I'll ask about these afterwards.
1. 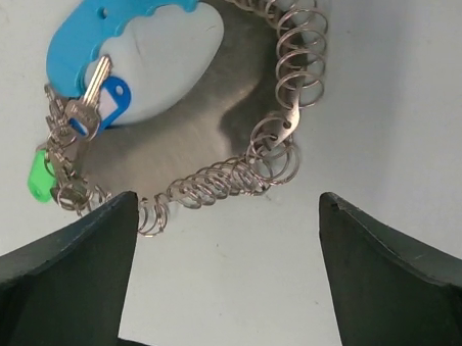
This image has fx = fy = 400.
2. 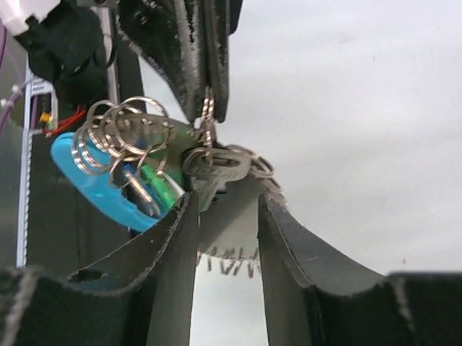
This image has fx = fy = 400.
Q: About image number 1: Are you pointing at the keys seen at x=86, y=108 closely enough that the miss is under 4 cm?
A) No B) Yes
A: A)
